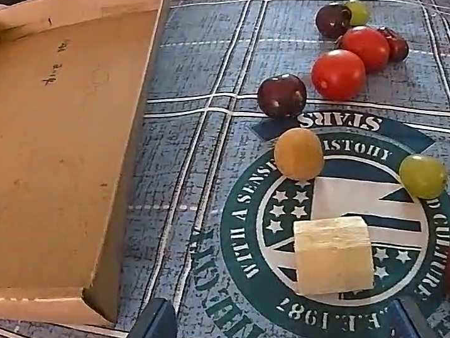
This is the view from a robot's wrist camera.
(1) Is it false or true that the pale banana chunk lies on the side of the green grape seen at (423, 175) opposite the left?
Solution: false
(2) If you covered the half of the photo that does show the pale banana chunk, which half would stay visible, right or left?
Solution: left
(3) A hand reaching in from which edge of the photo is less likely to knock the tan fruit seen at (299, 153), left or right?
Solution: left
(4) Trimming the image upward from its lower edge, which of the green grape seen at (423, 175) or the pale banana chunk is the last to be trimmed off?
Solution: the green grape
